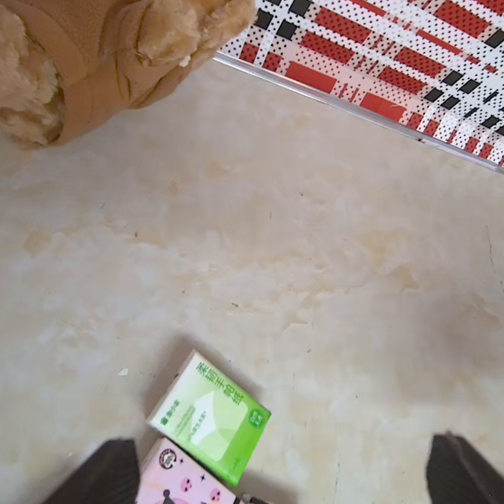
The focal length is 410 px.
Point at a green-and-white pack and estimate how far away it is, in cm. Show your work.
Location: (209, 417)
Edge pixels: (170, 386), (254, 449)
Size in pixels = sqrt((254 - 170)**2 + (449 - 386)**2) = 105 px
True size ~ 7.3 cm
Distance from the camera = focal length * true size / size in pixels = 410 * 7.3 / 105 = 28.5 cm
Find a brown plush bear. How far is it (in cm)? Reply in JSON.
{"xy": [54, 47], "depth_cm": 25.8}
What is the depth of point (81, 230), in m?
0.323
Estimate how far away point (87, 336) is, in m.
0.296
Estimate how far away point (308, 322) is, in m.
0.381
